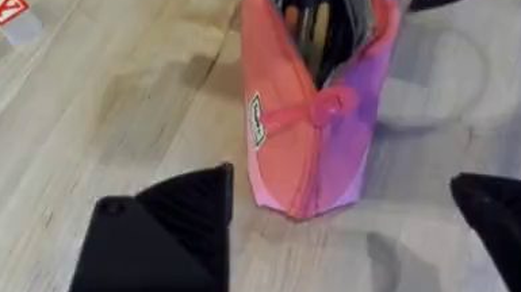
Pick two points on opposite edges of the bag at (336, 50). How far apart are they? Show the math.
True span: about 10.1 cm
Edge pixels: (243, 60), (392, 45)
Span in pixels = sqrt((392 - 243)^2 + (60 - 45)^2) = 150 px
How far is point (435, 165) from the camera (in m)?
0.372
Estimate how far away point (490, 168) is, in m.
0.370
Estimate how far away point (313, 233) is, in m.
0.353
